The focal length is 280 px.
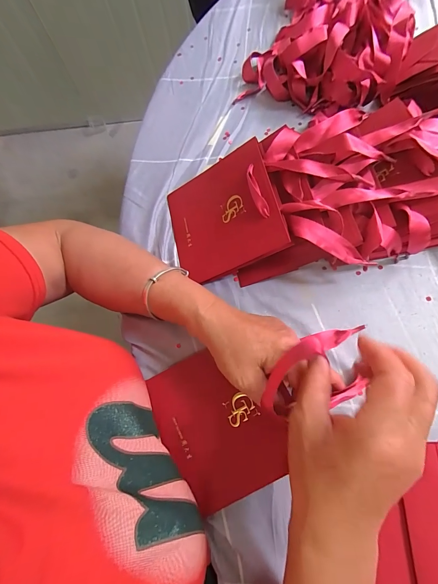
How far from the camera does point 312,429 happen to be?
18.5 cm

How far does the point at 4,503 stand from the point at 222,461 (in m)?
0.175

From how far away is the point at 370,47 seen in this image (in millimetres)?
366

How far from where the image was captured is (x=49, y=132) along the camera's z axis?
1678mm

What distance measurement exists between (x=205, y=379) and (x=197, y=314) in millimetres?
80

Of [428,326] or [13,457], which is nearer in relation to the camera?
[13,457]

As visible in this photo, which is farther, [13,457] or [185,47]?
[185,47]

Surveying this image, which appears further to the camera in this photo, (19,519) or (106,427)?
(106,427)

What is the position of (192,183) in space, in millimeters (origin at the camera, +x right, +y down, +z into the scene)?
(-34, -142, 368)

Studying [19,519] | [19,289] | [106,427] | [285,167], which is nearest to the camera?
[19,519]

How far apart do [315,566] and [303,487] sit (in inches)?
1.66

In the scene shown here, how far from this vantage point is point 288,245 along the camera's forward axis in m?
0.284

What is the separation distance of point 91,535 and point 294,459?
0.446 ft

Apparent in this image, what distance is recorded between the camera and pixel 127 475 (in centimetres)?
21.7

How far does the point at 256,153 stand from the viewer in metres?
0.317

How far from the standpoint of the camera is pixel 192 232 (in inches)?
13.80

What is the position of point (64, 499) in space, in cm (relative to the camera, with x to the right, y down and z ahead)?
(-9.5, 12.7, 17.3)

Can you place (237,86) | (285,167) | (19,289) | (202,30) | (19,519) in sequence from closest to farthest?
1. (19,519)
2. (19,289)
3. (285,167)
4. (237,86)
5. (202,30)

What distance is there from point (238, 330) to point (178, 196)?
0.722 feet

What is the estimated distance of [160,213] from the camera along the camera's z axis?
382 mm

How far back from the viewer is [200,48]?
484 millimetres

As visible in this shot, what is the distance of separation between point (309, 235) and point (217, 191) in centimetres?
12.7

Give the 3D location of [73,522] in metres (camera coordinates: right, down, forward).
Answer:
(-0.089, 0.140, 0.172)
